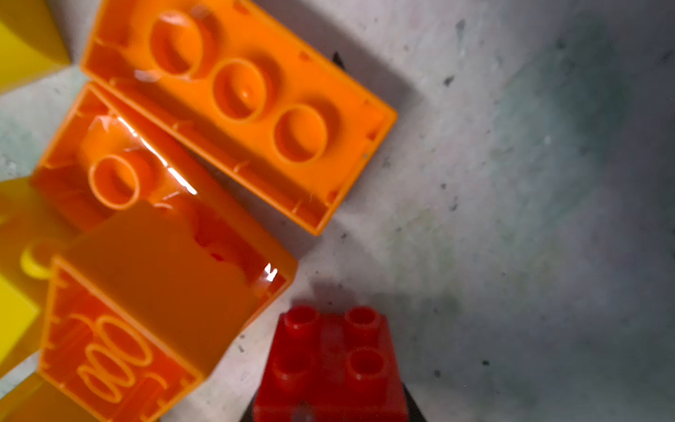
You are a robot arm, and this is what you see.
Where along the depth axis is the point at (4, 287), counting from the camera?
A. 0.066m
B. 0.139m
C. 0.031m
A. 0.066m

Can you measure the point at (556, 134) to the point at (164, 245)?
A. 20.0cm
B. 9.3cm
B. 9.3cm

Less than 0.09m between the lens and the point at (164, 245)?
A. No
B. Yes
B. Yes

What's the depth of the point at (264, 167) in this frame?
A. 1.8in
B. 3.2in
B. 3.2in

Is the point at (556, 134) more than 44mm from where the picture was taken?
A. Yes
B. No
A. Yes

